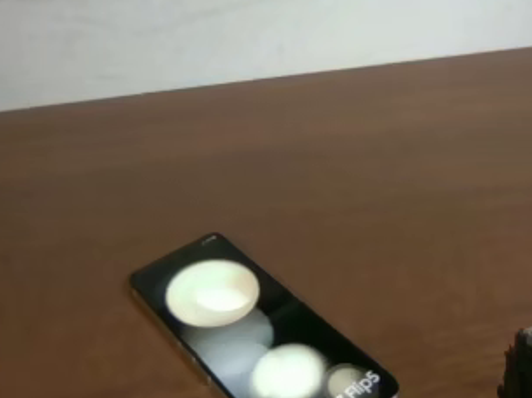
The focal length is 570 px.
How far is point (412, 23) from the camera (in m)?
0.628
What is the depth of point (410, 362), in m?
0.297
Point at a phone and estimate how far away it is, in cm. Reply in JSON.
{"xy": [306, 384], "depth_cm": 28.5}
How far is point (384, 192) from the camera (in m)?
0.432
